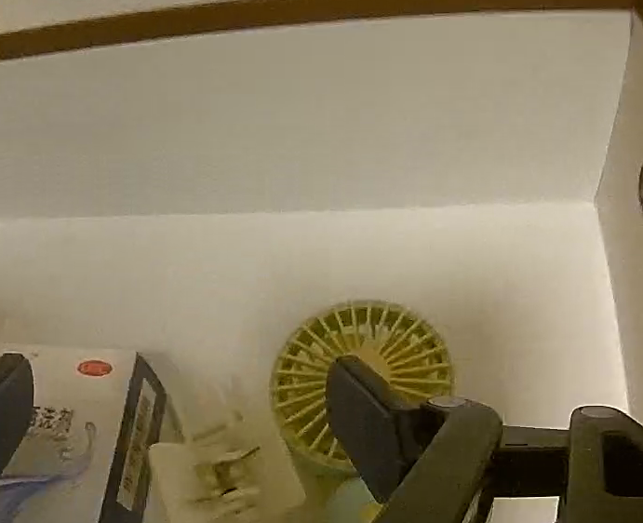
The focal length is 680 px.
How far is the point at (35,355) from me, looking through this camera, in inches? roughly 9.7in
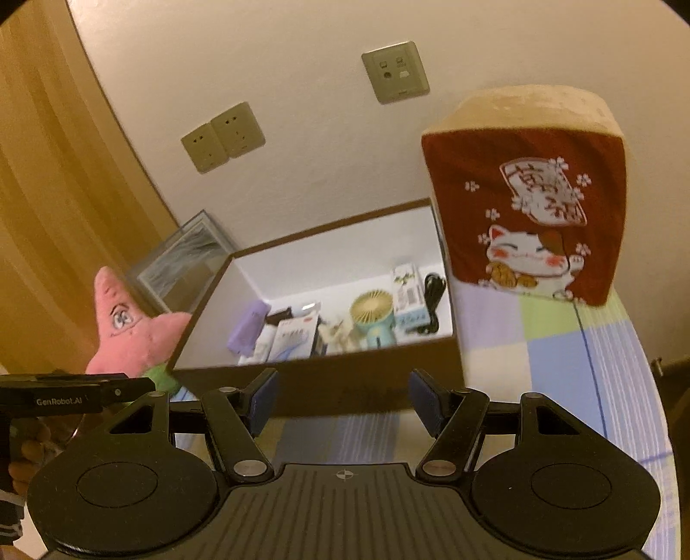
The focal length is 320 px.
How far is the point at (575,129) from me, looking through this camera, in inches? roughly 8.2in
